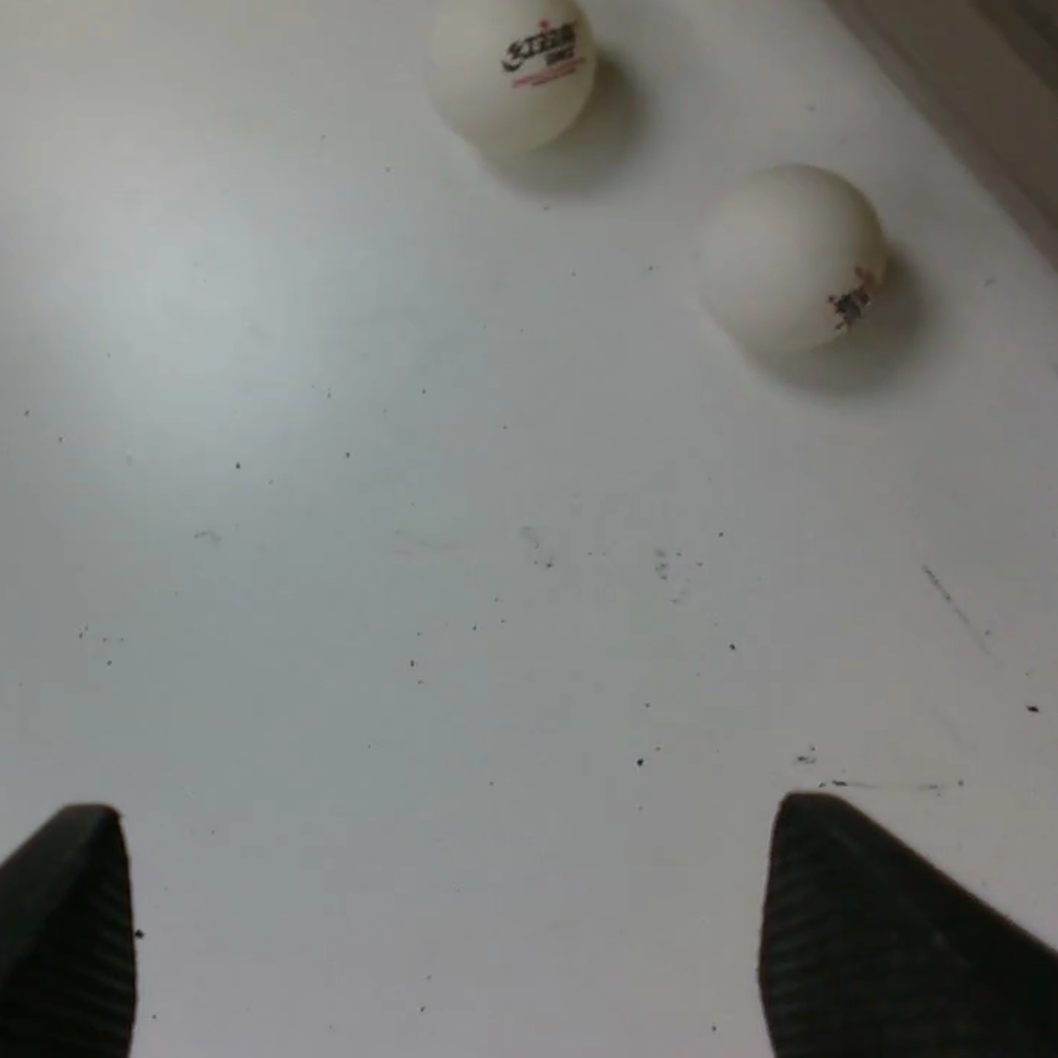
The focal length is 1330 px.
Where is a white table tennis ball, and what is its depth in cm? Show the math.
Pixel: (510, 46)
Edges: (428, 77), (595, 77)
Apparent size = 595 − 428 = 167 px
True size ≈ 3.8 cm
Distance = focal length × true size / apparent size = 1330 × 3.8 / 167 = 30.3 cm
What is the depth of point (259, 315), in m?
0.34
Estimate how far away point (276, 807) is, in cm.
32.6
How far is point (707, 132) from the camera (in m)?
0.33
